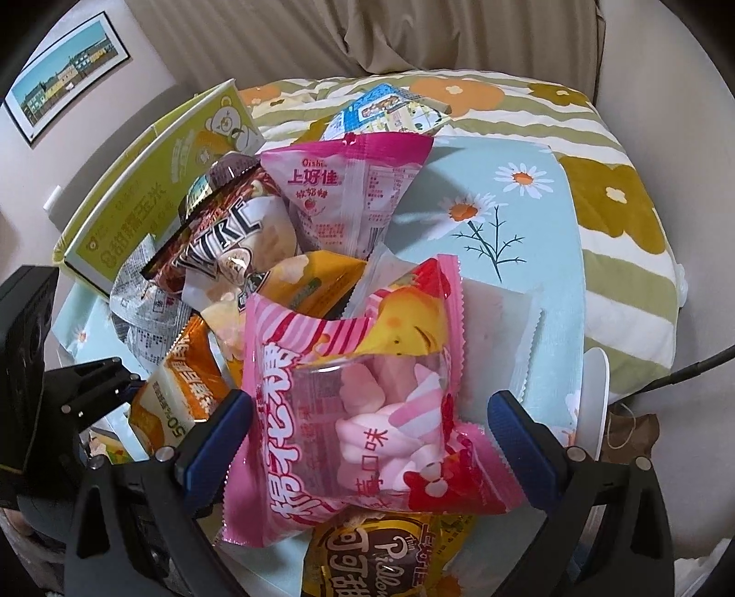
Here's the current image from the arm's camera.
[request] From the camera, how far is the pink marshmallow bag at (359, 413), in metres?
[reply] From the lens, the pink marshmallow bag at (359, 413) is about 0.085 m away.
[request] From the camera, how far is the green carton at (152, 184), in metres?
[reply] From the lens, the green carton at (152, 184) is about 0.203 m away.
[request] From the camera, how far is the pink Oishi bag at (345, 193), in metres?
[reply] From the lens, the pink Oishi bag at (345, 193) is about 0.147 m away.
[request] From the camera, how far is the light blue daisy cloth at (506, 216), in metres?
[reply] From the lens, the light blue daisy cloth at (506, 216) is about 0.179 m away.
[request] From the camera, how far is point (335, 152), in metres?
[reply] From the lens, point (335, 152) is about 0.134 m away.
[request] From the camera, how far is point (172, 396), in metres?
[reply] From the lens, point (172, 396) is about 0.113 m away.
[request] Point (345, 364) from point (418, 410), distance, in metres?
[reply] The estimated distance from point (418, 410) to point (345, 364) is 0.027 m.
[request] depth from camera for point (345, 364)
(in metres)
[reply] In this image, the depth of point (345, 364) is roughly 0.087 m.
